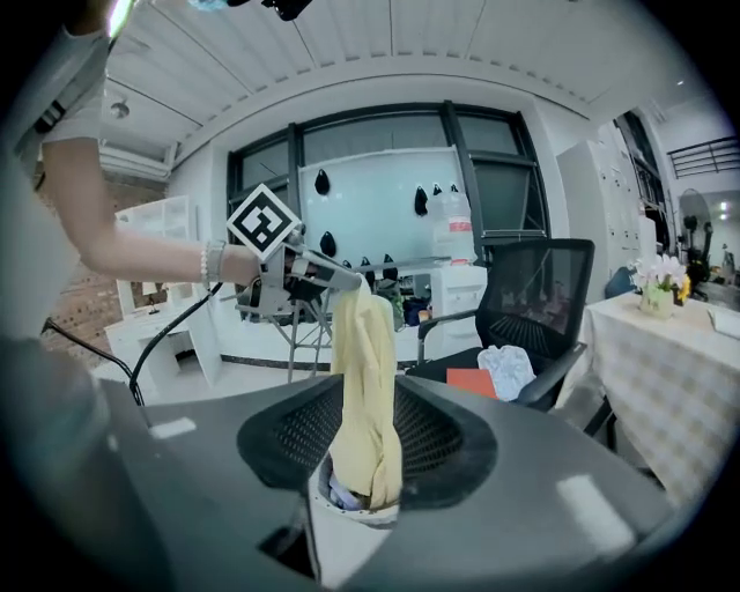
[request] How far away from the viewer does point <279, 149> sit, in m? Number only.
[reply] 1.65
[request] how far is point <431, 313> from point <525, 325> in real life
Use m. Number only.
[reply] 0.82
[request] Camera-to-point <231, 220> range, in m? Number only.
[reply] 0.15
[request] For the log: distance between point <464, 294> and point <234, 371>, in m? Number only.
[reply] 2.17
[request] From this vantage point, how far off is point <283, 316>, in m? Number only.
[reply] 1.81
